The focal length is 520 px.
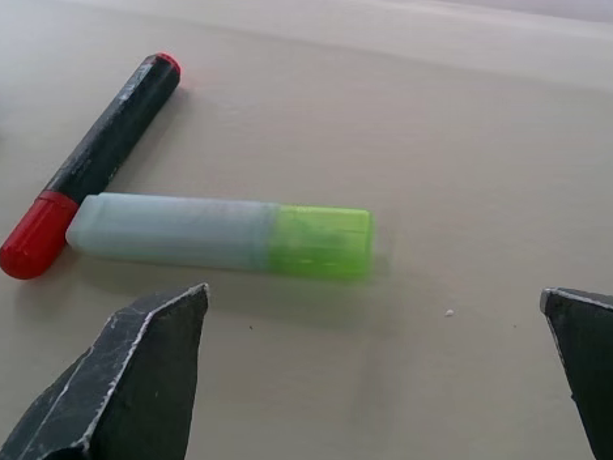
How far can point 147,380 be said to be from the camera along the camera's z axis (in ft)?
0.230

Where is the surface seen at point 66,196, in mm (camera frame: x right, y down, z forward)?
(-82, -11, 181)

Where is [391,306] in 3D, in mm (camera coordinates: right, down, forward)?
(25, 22, 148)

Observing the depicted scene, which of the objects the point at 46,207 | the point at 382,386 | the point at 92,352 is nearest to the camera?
the point at 92,352

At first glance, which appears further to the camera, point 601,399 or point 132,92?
point 132,92

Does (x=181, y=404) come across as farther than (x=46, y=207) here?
No

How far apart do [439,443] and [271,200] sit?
3.81 inches

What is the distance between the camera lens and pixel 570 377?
0.089 m

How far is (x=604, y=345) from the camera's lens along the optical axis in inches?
3.13

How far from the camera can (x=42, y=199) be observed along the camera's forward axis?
179 mm

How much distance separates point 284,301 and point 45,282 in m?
0.080

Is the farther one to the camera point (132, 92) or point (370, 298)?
point (132, 92)

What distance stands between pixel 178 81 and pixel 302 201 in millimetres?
86

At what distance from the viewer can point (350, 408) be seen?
130mm

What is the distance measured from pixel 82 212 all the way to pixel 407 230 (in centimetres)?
10.6

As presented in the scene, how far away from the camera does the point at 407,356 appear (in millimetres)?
137

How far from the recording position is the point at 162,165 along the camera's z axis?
195 millimetres

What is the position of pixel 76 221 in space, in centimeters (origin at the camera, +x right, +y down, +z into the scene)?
(-7.5, -0.3, 17.3)

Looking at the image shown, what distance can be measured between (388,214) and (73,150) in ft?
0.414

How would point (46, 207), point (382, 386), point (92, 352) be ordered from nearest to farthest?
point (92, 352) < point (382, 386) < point (46, 207)

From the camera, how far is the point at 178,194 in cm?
18.8

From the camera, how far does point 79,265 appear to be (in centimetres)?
17.3

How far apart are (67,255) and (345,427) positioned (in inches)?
4.34
